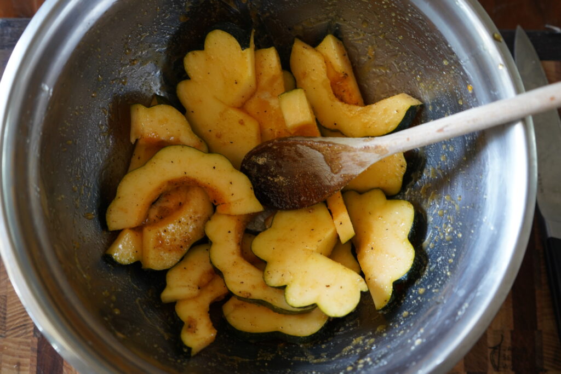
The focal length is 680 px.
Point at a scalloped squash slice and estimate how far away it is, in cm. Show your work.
Pixel: (177, 176)
Endpoints: (116, 193), (247, 178)
Apparent span = √((247 − 116)² + (193 − 178)²) = 132 px
Real span ≈ 8.8 cm
Distance from the camera = focal length × real span / apparent span = 680 × 8.8 / 132 = 45.3 cm
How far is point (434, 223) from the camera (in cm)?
47.1
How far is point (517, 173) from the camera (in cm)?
41.1
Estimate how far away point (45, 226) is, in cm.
41.7
